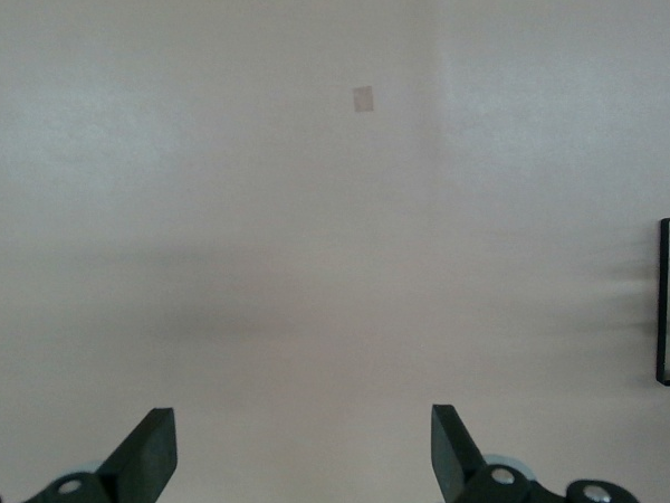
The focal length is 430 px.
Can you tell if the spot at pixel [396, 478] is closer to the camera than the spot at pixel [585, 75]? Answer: no
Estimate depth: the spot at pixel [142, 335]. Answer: about 60.2 cm
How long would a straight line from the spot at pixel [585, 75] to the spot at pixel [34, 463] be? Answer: about 93.2 cm
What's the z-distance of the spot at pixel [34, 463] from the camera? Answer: about 64.1 cm
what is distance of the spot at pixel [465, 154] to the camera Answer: about 54.5 cm
